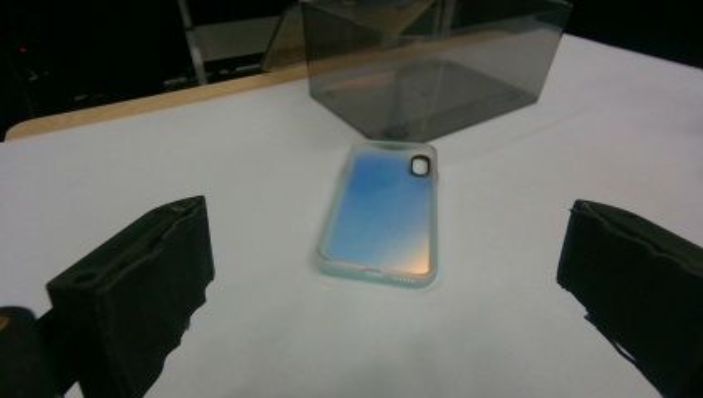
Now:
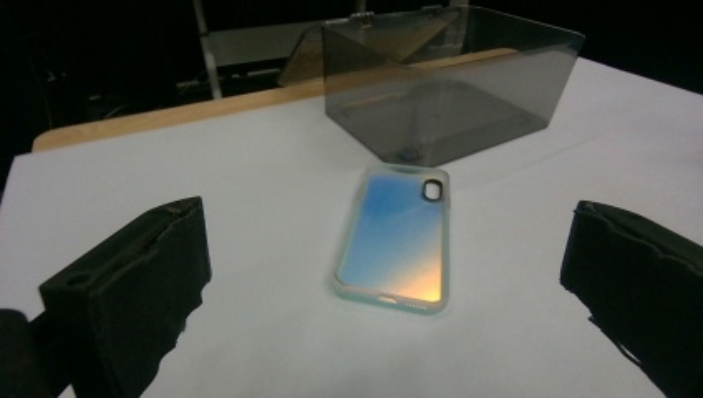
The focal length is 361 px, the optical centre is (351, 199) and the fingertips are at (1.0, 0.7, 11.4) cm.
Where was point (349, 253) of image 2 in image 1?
[334, 229]
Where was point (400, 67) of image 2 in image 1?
[385, 48]
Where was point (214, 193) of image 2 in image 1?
[195, 177]
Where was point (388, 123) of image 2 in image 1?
[373, 100]
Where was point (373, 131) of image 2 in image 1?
[358, 110]
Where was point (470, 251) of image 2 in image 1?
[459, 223]
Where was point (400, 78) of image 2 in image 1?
[385, 58]
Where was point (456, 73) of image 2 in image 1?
[443, 52]
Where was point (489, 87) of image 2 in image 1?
[477, 65]
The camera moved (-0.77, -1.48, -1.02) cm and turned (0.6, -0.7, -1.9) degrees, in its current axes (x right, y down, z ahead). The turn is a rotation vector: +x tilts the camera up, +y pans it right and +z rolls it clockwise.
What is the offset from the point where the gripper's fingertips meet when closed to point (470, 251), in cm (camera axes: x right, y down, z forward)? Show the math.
In image 1: (459, 223)
Lens distortion: small
With the camera's turn undone = (459, 223) rotated by (-0.6, 0.7, 1.9) degrees = (463, 231)
Shift in y = 231 - 251 = -20 px
Pixels from centre = 231 - 199 = 32 px
Depth = (focal length * move down - pixels from centre * move ahead) / shift = (361 * (-1.48) - 32 * (-1.02)) / (-20) = (-534.28 - (-32.64)) / (-20) = -501.64 / (-20) = 25.1 cm
Right of the camera = (x - centre x) * depth / focal length = (470 - 351) * 25.1 / 361 = 8.3 cm
Down from the camera = (y - centre y) * depth / focal length = (251 - 199) * 25.1 / 361 = 3.6 cm
Offset = (right, down, depth) - fingertips = (8.3, 3.6, 25.1) - (1.0, 0.7, 11.4) = (7.3, 2.9, 13.7) cm
Between the fingers? no
